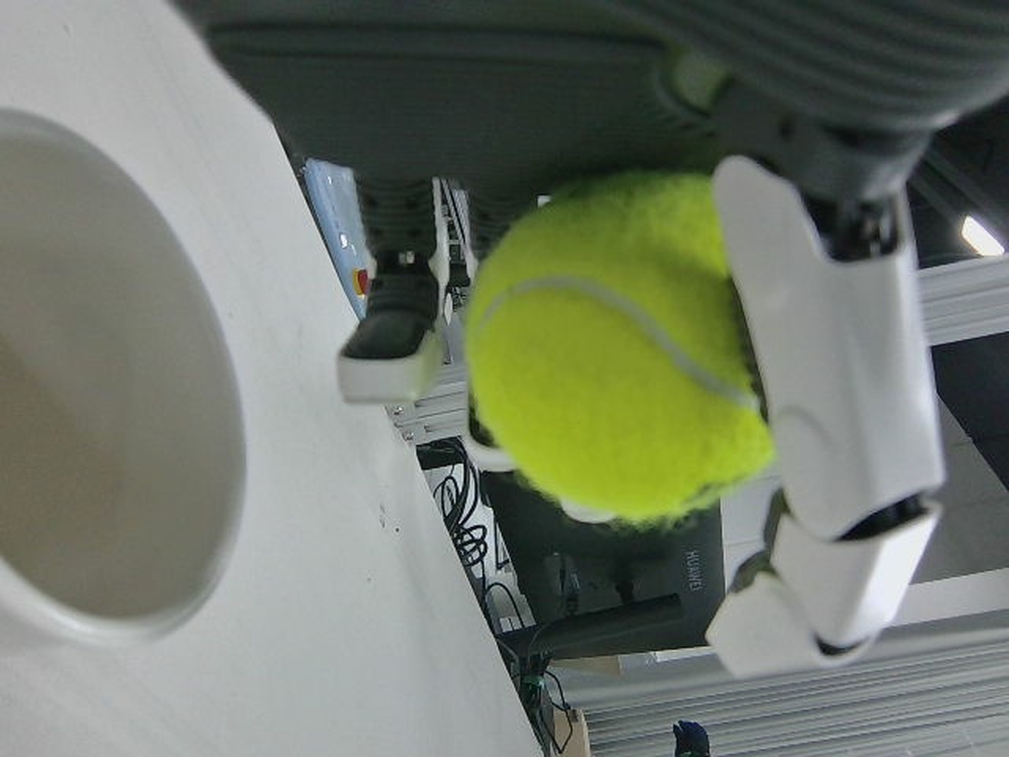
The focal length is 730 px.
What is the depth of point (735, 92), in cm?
7.5
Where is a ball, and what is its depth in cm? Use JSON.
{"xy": [625, 365], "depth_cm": 9.8}
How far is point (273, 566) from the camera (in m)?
0.375
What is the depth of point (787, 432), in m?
0.085
